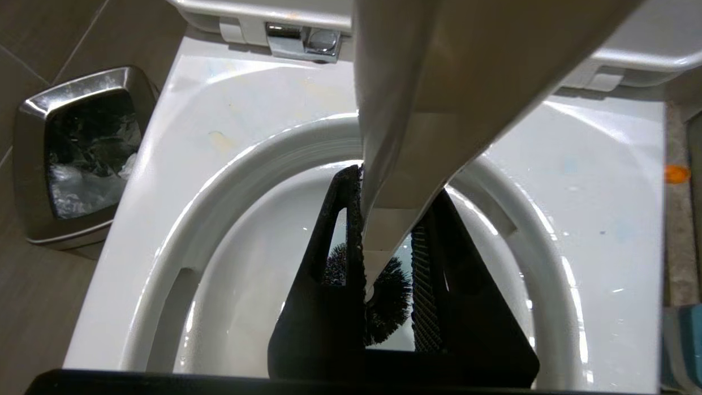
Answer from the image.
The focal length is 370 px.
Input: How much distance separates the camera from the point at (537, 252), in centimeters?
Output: Looks like 26.5 cm.
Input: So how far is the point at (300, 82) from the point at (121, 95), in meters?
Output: That's roughly 0.323 m.
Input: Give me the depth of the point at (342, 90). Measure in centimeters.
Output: Its depth is about 29.4 cm.
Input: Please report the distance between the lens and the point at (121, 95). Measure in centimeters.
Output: 48.0 cm.
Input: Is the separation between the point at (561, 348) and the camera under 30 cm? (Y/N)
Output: Y
